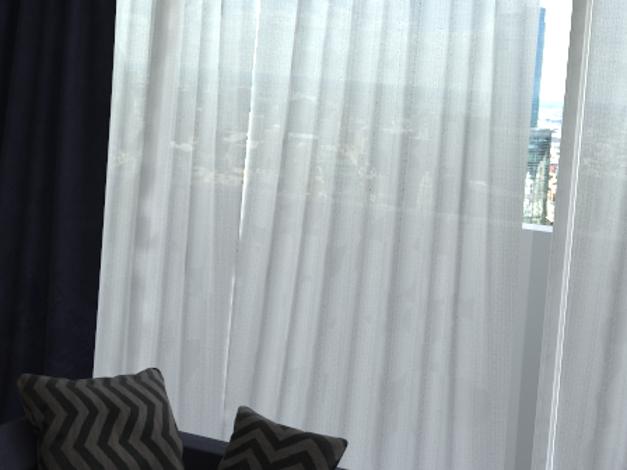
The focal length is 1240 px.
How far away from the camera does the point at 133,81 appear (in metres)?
5.16

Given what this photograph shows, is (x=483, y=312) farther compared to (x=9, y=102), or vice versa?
(x=9, y=102)

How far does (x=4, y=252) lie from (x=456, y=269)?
1.97 m

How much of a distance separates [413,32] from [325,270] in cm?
98

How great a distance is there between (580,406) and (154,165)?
189 cm

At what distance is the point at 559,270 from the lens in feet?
15.3

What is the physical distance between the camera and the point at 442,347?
480 centimetres

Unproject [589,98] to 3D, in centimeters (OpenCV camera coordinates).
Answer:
(97, -49, 447)

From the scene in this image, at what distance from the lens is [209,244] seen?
16.7 ft

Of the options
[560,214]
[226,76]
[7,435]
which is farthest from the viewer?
[226,76]

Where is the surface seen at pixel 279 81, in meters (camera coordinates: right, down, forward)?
(-0.13, -0.61, 4.93)

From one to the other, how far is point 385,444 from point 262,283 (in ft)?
2.54

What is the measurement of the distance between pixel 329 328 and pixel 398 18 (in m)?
1.22

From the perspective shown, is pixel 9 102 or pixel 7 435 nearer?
pixel 7 435

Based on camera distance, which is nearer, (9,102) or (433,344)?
(433,344)

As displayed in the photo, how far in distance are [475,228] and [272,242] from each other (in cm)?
79

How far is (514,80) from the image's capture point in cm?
461

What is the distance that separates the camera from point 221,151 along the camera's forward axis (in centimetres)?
501

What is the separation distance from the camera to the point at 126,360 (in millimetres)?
5221

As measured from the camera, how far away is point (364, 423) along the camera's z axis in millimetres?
4937

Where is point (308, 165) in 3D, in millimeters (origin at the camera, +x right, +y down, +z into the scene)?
(-20, -274, 4914)

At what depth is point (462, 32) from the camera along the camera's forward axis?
15.3ft

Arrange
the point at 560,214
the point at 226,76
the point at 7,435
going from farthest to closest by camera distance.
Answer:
the point at 226,76 > the point at 560,214 > the point at 7,435
